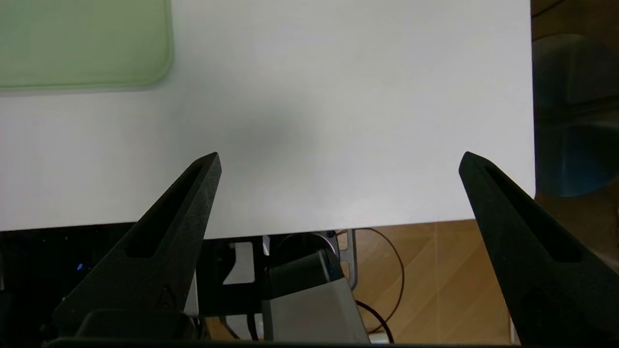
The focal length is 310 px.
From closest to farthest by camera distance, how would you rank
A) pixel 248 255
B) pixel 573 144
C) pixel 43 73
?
pixel 43 73
pixel 248 255
pixel 573 144

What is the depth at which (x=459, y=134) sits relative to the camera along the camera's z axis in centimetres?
35.6

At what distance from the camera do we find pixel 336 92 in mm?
345

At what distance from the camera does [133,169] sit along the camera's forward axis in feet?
1.097

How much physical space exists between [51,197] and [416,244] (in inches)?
41.75

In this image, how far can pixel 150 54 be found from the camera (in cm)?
33.0

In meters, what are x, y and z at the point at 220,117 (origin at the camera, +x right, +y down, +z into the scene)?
(-0.098, -0.063, 0.338)

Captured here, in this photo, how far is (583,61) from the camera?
1.101m

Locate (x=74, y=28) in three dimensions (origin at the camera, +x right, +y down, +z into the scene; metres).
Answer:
(-0.248, -0.154, 0.324)

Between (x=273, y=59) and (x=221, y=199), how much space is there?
0.163 meters

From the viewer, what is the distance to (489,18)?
1.163 ft

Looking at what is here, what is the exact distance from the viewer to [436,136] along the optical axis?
1.162ft

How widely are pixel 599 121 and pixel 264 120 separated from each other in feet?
4.041

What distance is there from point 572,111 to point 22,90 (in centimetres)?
139.2

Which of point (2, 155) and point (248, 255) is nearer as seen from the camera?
point (2, 155)

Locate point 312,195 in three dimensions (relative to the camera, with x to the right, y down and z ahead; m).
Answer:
(0.001, 0.022, 0.348)

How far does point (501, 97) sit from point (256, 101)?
27.9cm

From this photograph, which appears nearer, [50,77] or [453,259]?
[50,77]

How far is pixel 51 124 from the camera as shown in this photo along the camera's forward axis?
0.327 m

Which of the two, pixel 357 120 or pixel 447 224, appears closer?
pixel 357 120

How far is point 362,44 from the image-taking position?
345 millimetres

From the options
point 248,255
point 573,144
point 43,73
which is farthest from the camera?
point 573,144

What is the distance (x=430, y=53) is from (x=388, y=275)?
0.938m
